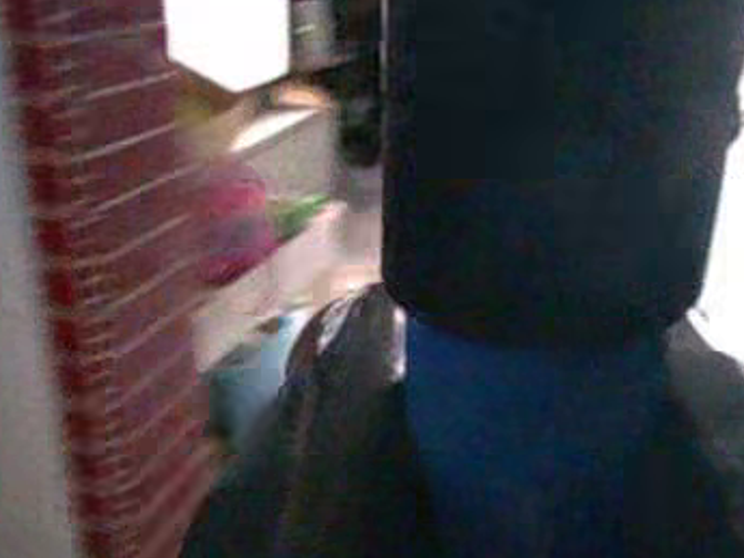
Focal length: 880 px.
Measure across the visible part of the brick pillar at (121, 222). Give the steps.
Actual span ~ 13.5 cm
Opposite edges: (36, 230), (187, 216)
Span in the image = sqrt((187 - 36)**2 + (230 - 216)**2) = 152 px
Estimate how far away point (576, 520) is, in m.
0.07
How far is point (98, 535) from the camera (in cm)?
92.1
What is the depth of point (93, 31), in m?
0.70
